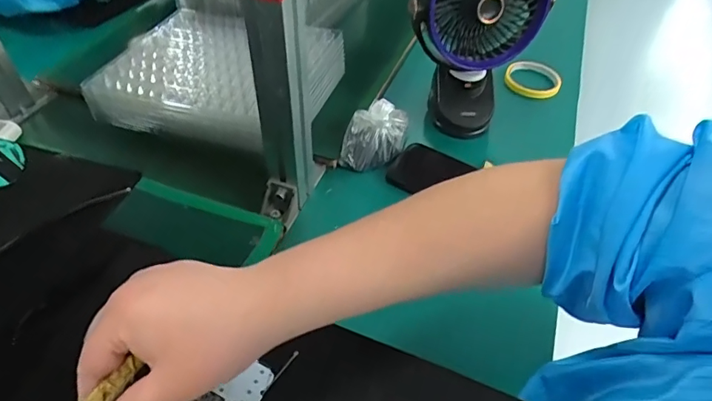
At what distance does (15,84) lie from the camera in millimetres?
646

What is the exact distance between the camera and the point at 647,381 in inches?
9.84

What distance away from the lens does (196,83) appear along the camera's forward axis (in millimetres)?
619

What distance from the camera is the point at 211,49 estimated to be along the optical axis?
685 millimetres

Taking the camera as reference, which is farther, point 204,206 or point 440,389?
point 204,206

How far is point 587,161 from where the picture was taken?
0.926 ft

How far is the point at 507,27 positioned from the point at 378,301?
0.46 metres

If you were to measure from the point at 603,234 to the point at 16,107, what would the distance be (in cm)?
74.3

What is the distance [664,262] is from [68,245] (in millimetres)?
455

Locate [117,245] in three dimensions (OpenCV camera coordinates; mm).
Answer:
(-231, 44, 454)

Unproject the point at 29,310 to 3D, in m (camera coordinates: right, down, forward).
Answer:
(-0.275, 0.092, 0.395)

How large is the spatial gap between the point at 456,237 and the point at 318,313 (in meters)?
0.10

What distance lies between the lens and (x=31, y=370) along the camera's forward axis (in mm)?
386

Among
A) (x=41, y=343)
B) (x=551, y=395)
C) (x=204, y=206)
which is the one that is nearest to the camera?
(x=551, y=395)

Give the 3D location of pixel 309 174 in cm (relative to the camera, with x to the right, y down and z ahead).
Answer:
(-5.5, -3.0, 55.3)

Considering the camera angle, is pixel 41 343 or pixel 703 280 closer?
pixel 703 280

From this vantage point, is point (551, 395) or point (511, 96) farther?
point (511, 96)

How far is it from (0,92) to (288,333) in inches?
24.09

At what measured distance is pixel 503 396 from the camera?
13.29 inches

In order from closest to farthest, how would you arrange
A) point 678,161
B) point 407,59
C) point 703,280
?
point 703,280, point 678,161, point 407,59

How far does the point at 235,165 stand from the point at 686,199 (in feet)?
1.57

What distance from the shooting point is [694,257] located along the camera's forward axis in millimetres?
228

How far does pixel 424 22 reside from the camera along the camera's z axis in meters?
0.56
